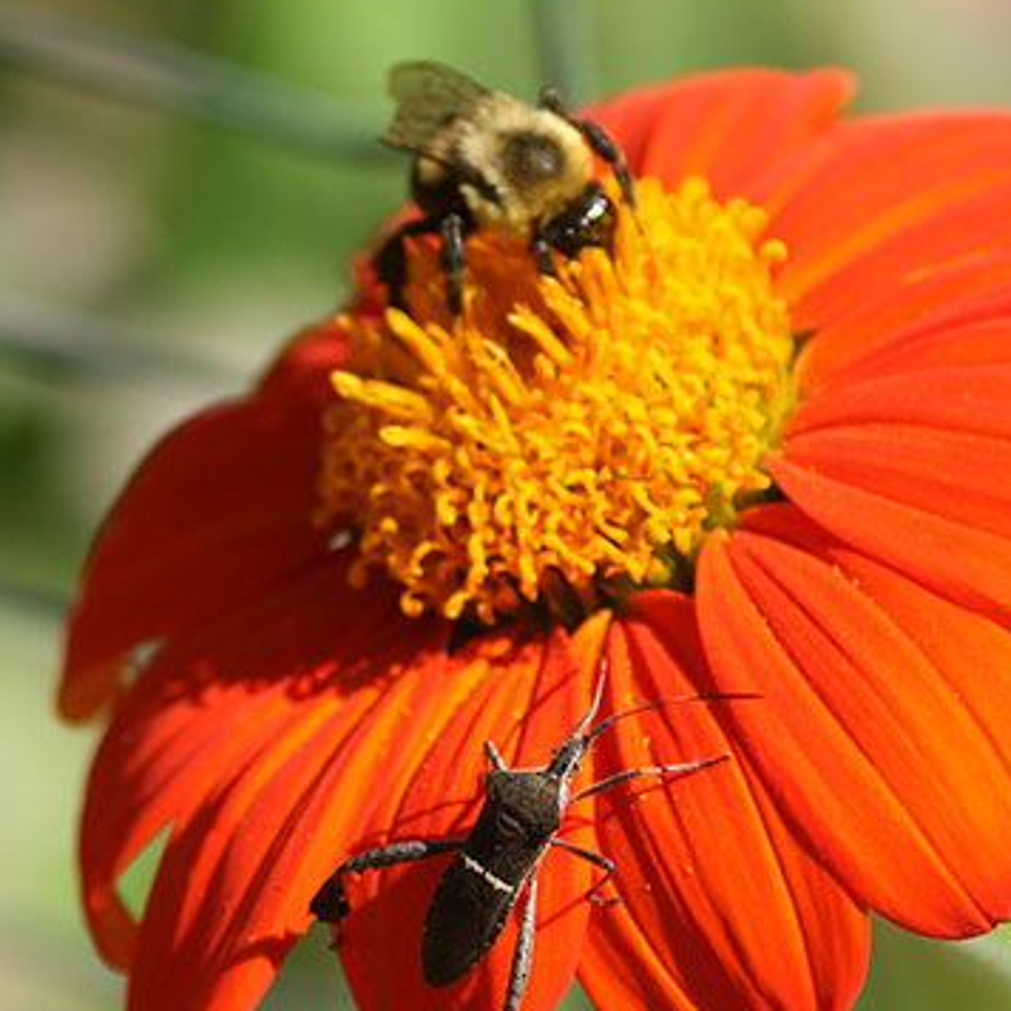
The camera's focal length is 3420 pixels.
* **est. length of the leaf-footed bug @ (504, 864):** 1.8 cm
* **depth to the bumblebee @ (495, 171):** 17.8 cm
